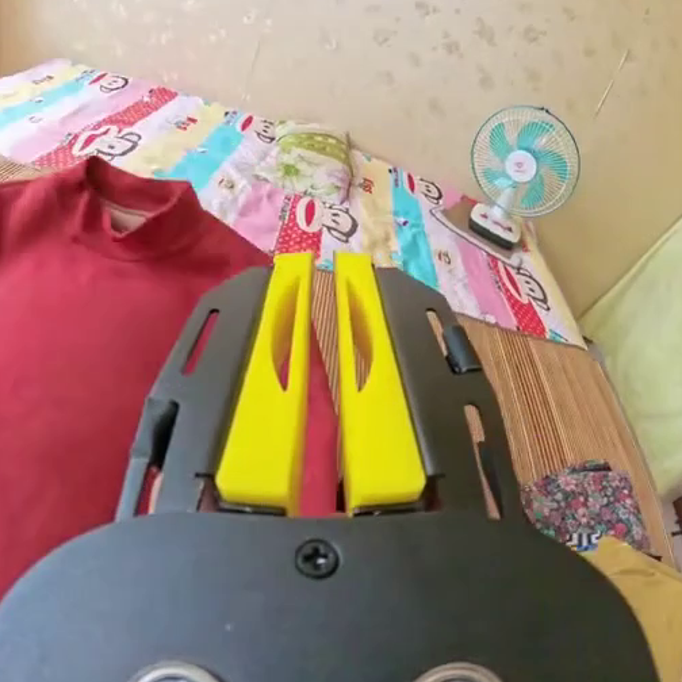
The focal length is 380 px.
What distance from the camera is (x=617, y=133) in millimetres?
1390

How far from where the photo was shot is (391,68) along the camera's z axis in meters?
1.32

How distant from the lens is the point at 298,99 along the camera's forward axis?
1437mm

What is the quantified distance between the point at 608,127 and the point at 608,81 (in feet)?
0.73

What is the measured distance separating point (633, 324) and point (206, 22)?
8.796 ft

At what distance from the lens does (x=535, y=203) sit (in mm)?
1341

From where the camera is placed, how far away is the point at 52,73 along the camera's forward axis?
1.17m

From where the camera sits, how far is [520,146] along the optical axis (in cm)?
124.4

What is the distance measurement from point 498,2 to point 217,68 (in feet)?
4.18

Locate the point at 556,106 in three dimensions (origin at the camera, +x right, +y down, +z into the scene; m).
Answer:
(1.007, -1.000, 1.353)

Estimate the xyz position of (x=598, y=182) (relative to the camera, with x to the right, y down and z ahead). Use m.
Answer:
(1.327, -0.732, 1.574)

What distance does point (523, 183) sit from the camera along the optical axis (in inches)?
51.65

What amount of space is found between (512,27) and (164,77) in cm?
159.9

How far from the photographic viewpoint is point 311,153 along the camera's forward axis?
128.9cm

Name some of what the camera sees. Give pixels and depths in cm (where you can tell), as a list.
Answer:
- small fan [523,161]: 125.6 cm
- patterned sheet [209,131]: 126.3 cm
- red long sleeve [6,389]
